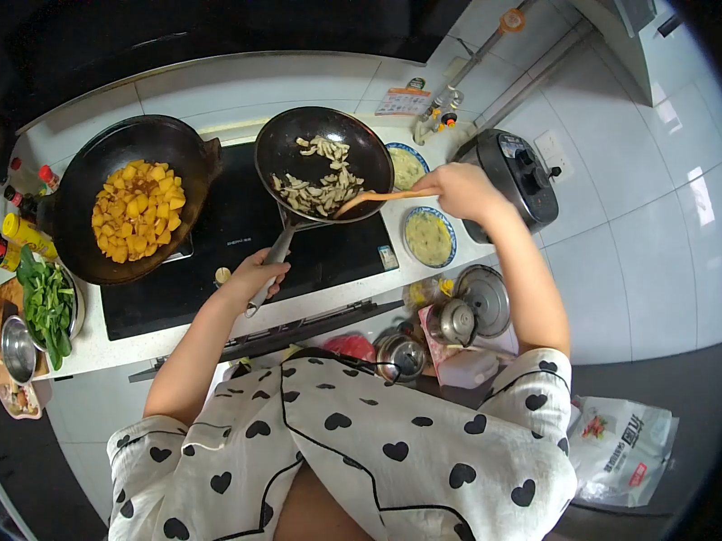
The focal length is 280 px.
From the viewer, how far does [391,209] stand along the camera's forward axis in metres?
0.783

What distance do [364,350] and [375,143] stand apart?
90.5 centimetres

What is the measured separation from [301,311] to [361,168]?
37.1 centimetres

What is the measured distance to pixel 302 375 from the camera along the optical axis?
0.346 metres

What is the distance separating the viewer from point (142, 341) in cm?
45.9

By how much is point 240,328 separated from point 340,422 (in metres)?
0.427

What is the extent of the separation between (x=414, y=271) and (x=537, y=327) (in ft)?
1.594

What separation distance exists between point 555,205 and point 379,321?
105.2 cm

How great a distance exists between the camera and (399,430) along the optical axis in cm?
22.7

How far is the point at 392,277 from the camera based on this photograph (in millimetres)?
733

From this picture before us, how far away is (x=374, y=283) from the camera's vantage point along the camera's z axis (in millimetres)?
709

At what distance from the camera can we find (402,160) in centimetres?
78.0

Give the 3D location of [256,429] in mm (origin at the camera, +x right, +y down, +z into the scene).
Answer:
(-89, 145, 207)

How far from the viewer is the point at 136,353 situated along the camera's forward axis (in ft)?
1.467

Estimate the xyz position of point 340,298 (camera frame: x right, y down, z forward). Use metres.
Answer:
(-0.049, 0.067, 0.662)

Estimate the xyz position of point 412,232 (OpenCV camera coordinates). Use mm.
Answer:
(140, -103, 742)

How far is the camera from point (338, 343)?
1.278 m

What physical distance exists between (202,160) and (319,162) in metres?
0.288
